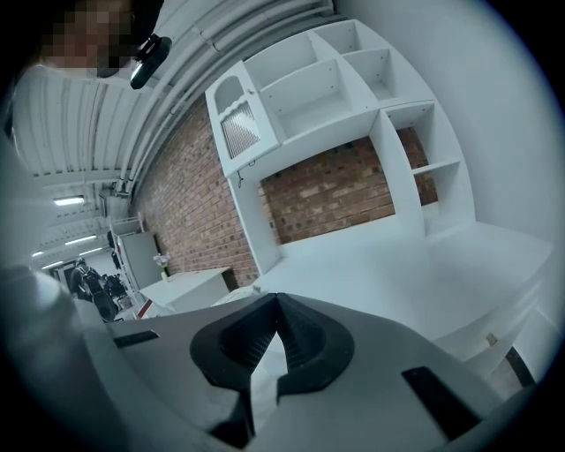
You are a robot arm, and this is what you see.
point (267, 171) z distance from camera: 69.2 cm
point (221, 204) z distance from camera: 101.6 cm
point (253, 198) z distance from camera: 72.6 cm
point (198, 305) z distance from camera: 73.6 cm
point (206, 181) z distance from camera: 103.7 cm
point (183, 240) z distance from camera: 132.1 cm
